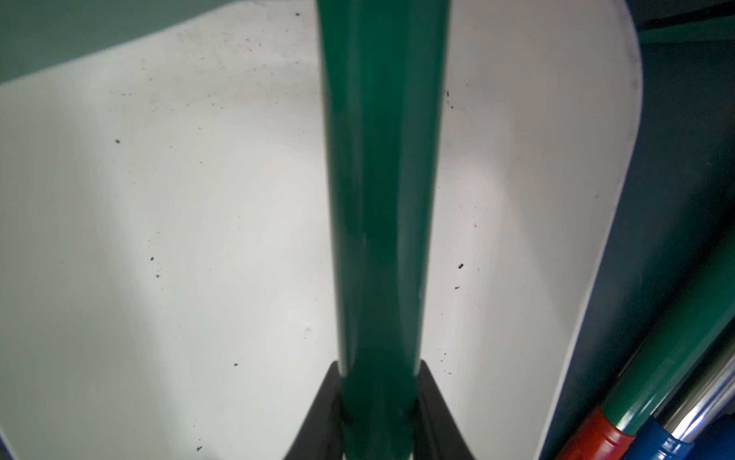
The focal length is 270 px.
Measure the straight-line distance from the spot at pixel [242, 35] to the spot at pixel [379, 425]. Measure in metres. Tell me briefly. They're about 0.168 m apart.
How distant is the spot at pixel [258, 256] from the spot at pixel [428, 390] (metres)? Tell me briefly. Close to 0.136 m.
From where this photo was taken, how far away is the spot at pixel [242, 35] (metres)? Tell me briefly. The depth is 0.136 m.
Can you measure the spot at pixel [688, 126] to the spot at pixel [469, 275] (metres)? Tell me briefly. I'd say 0.138 m.
